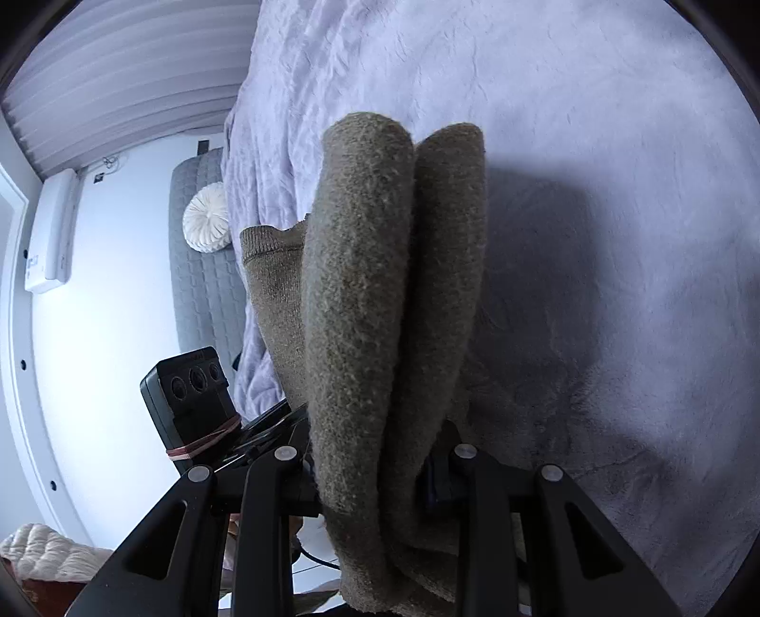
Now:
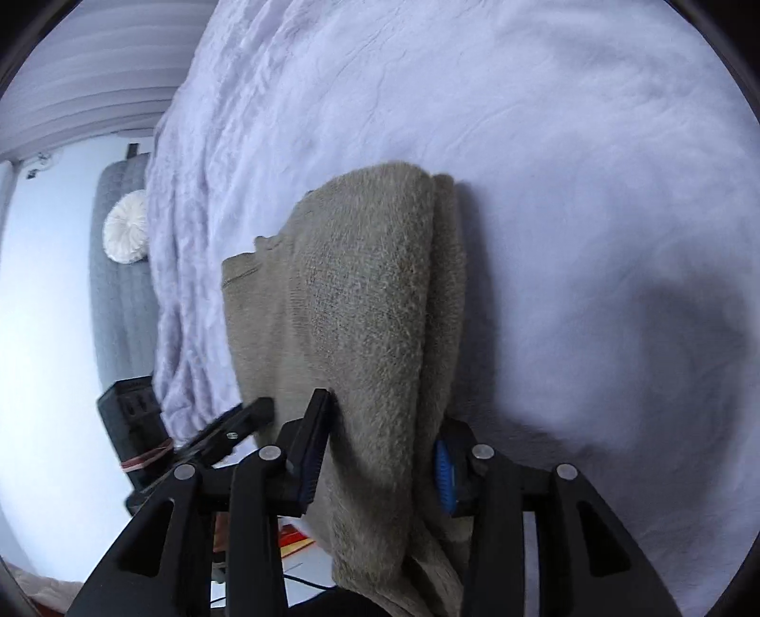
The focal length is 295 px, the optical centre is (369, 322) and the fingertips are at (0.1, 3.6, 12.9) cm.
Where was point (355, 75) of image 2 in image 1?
[443, 50]
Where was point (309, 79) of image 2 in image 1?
[394, 56]
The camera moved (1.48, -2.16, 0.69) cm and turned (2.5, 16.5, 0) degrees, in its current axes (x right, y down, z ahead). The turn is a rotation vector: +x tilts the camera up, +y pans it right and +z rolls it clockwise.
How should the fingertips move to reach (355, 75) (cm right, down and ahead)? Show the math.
Same point in image 1: (443, 50)
Lens distortion: too large to triangulate
Estimated depth: about 14.9 cm
Right of the camera: about -1.0 cm
Down from the camera: about -17.1 cm
Offset = (right, down, depth) - fingertips = (-1.0, -17.1, 14.9) - (0.1, 3.6, 12.9) = (-1.1, -20.7, 2.0) cm
Is that point where the fingertips would close? no
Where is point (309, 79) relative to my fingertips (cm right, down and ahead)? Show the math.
Same point in image 1: (394, 56)
Lens distortion: too large to triangulate
Estimated depth: about 18.5 cm
Right of the camera: about -5.2 cm
Down from the camera: about -21.1 cm
Offset = (right, down, depth) - fingertips = (-5.2, -21.1, 18.5) - (0.1, 3.6, 12.9) = (-5.3, -24.7, 5.6) cm
Is that point where the fingertips would close? no
